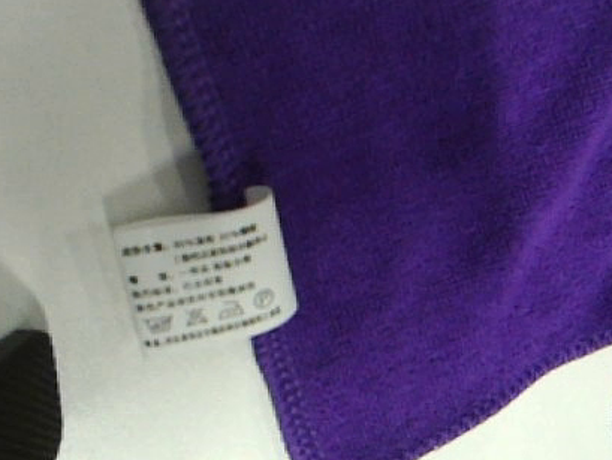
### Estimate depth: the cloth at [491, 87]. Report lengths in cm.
roughly 14.5 cm

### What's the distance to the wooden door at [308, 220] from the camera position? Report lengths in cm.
I can't find the wooden door in this picture.

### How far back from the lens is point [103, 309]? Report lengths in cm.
roughly 12.6 cm

